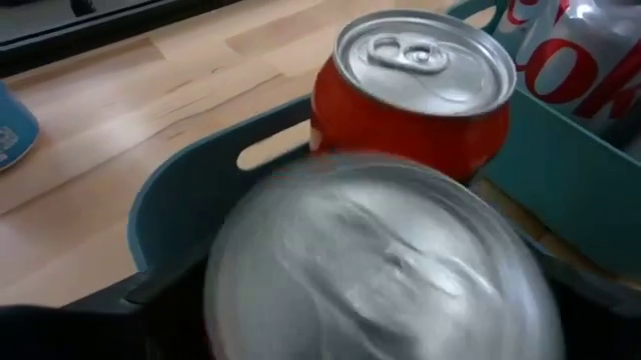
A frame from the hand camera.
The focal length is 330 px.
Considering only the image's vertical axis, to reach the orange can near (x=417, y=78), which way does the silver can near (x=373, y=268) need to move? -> up
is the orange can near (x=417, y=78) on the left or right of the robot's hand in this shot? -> right
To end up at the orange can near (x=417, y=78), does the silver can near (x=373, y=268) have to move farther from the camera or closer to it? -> farther
